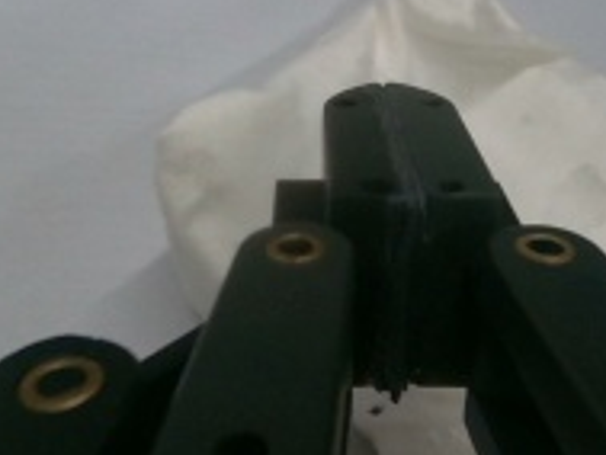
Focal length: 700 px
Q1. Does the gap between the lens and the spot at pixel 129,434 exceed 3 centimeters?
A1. Yes.

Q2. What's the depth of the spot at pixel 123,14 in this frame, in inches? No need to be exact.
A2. 7 inches.

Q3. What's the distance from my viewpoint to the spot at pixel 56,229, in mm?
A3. 154 millimeters.

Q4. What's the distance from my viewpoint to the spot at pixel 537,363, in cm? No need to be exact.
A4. 7 centimeters.

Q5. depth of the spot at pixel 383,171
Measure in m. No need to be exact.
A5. 0.09 meters.

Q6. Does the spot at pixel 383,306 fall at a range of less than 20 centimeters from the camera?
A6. Yes.

